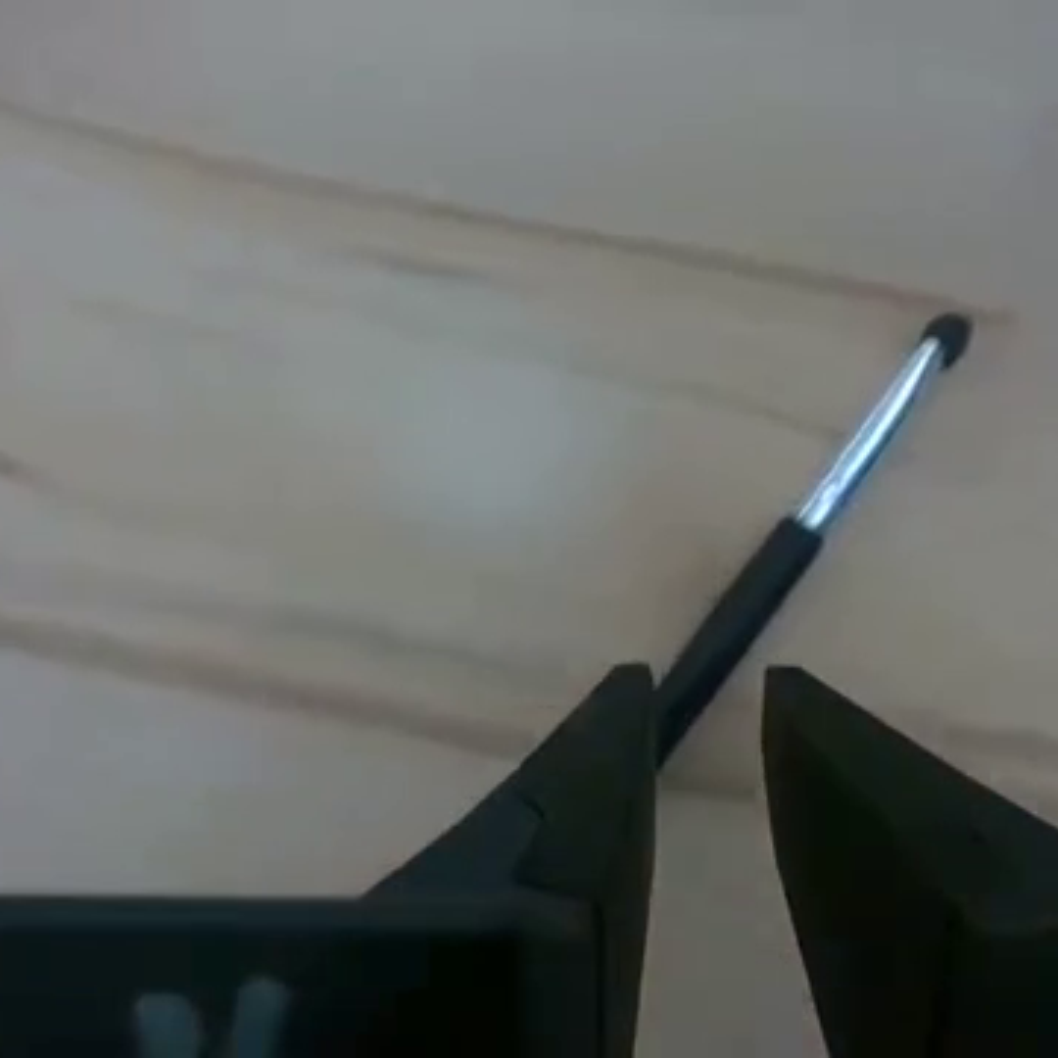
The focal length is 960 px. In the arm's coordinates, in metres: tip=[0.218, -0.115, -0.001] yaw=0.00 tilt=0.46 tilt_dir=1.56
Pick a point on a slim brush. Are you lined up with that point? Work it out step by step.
Slim brush: pixel (780, 568)
Spot straight below the gripper: (697, 686)
Error right in the picture ≈ 0.011 m
Error up in the picture ≈ 0.016 m
Picture right, in the arm's axes = (cos(yaw), sin(yaw)) = (cos(0.00), sin(0.00)) = (1.000, 0.000)
Picture up, in the arm's axes = (-sin(yaw), cos(yaw)) = (0.000, 1.000)
Move = error right × picture right + error up × picture up = 0.011 × (1.000, 0.000) + 0.016 × (0.000, 1.000) = (0.011, 0.016) m
Target = tip + move = (0.218, -0.115) + (0.011, 0.016) = (0.229, -0.099) m
Distance to move = √(0.011² + 0.016²) = 0.019 m
Lined up (within 0.02 m)? 0.019 < 0.02, so yes
